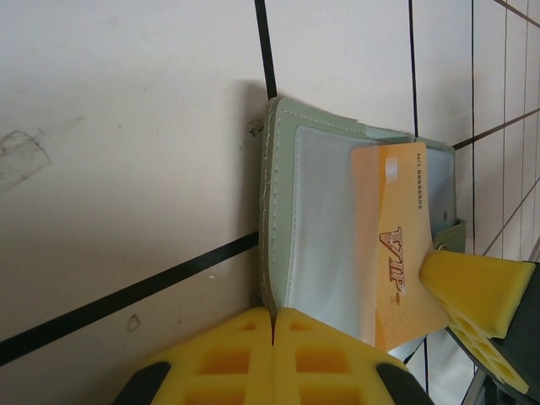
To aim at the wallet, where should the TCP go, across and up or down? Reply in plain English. 1.0 cm to the right and 1.5 cm up, then it's aligned.
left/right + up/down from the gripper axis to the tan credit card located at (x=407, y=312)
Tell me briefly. Go 5.9 cm to the right and 3.5 cm down.
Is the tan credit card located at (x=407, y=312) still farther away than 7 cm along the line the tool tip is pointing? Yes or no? no
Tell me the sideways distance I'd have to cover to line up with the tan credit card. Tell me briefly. About 5.9 cm to the right, I think.
